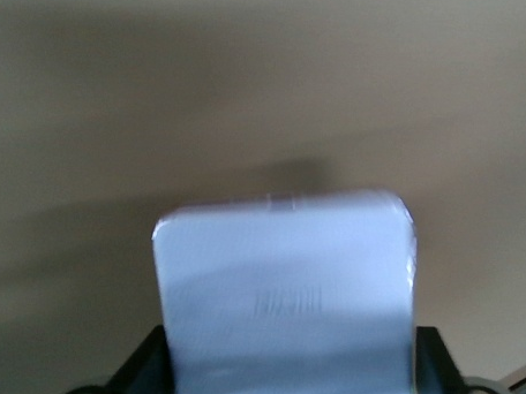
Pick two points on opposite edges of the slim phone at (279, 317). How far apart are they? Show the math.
Actual size ≈ 7.2 cm
Opposite edges: (164, 317), (412, 317)
Apparent size = 412 - 164 = 248 px
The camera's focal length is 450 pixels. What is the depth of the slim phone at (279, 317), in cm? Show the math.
Distance = focal length * actual size / apparent size = 450 * 7.2 / 248 = 13.1 cm
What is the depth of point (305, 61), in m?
0.183
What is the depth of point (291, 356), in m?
0.130
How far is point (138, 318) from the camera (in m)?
0.191
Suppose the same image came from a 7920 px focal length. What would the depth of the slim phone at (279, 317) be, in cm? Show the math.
Distance = focal length * actual size / apparent size = 7920 * 7.2 / 248 = 229.9 cm
